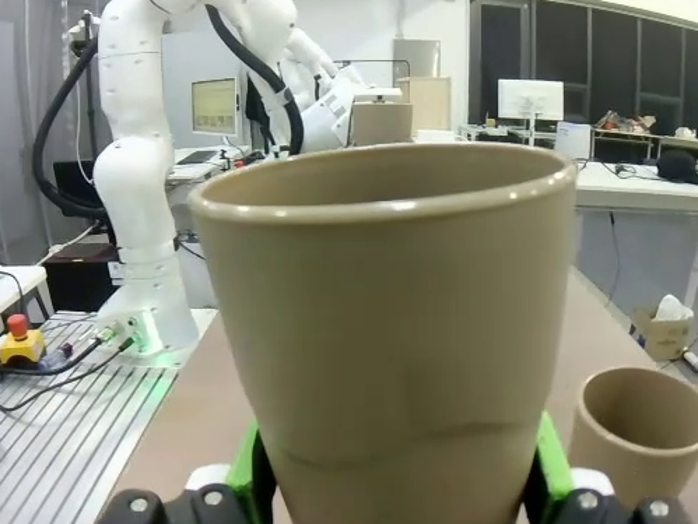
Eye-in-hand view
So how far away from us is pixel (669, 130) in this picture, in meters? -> 5.7
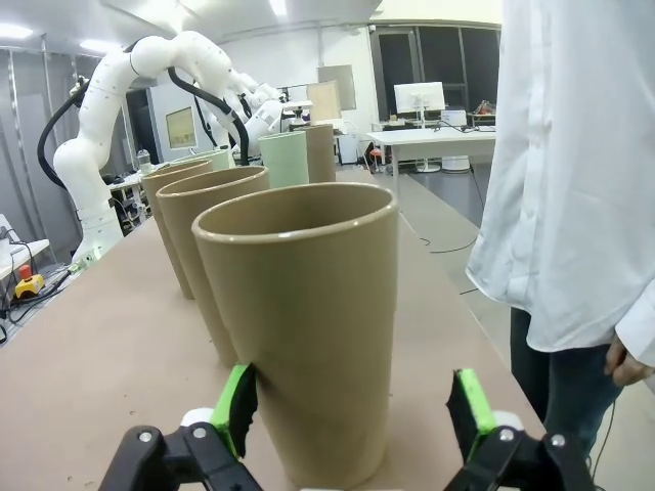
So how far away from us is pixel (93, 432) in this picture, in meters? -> 0.2
